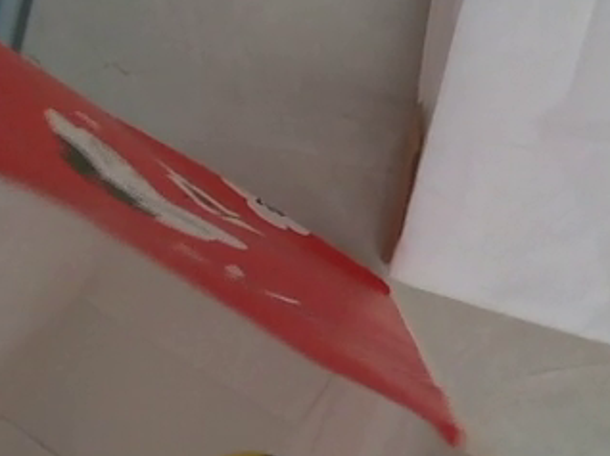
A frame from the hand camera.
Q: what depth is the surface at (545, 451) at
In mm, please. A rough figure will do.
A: 326 millimetres
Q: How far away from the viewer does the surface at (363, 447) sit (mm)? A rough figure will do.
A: 324 millimetres
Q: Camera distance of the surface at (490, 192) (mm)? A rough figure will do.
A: 270 millimetres
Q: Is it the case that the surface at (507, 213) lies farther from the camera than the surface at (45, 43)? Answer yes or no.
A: no
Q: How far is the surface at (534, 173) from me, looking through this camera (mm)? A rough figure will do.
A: 271 millimetres
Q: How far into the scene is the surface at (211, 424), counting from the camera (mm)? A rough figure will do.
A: 323 millimetres
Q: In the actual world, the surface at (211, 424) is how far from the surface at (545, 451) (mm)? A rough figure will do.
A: 145 millimetres
